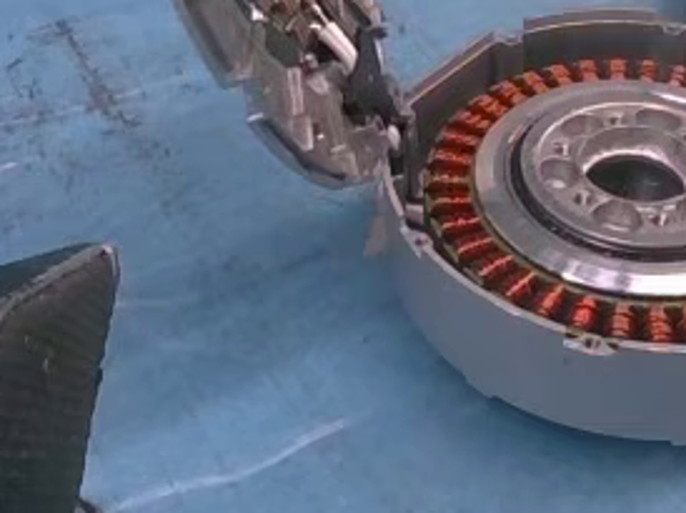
How far does the camera sit from the spot at (x=81, y=178)? 23.4 cm
Given the spot at (x=329, y=23) and the spot at (x=664, y=404), return the one closer to the camera. the spot at (x=664, y=404)
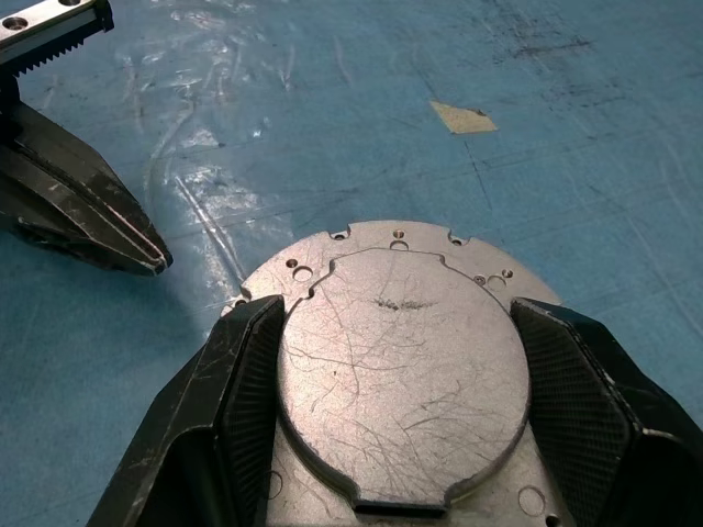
How far does the camera sit from the spot at (x=600, y=258)? 16.7 cm
Given the spot at (x=601, y=179) and the spot at (x=459, y=56), return the one closer to the camera. the spot at (x=601, y=179)
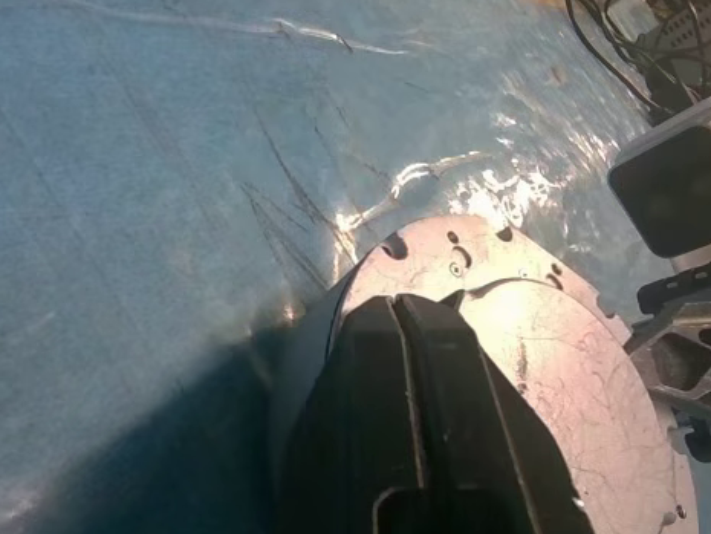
How far does the camera sit from the spot at (x=526, y=446)? 6.6 cm
Given the spot at (x=425, y=84) and the spot at (x=389, y=156), return the one closer to the camera. the spot at (x=389, y=156)
